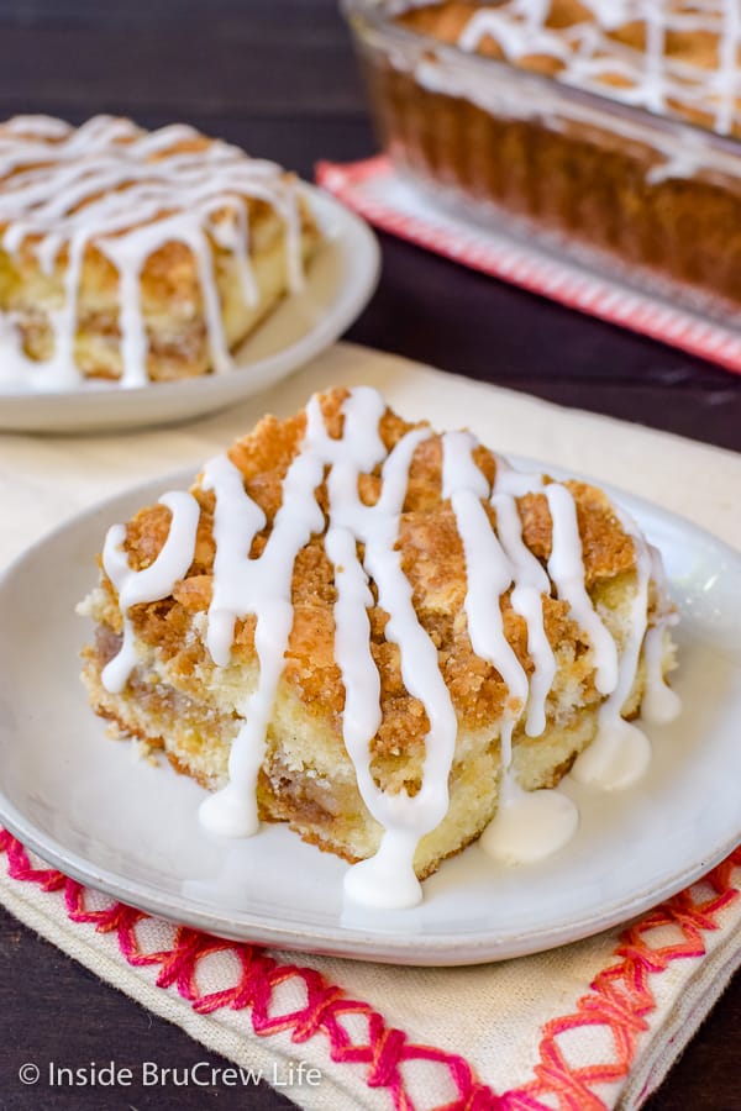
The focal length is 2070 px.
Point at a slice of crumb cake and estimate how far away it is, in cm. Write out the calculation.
Location: (379, 635)
Opposite edges: (88, 610), (671, 654)
Size in pixels = √((671 - 88)² + (654 - 610)²) = 585 px
True size ≈ 9.5 cm
Depth = focal length · true size / size in pixels = 2070 · 9.5 / 585 = 33.6 cm
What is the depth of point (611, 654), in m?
0.335
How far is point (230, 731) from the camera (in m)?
0.335
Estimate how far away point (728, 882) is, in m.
0.322
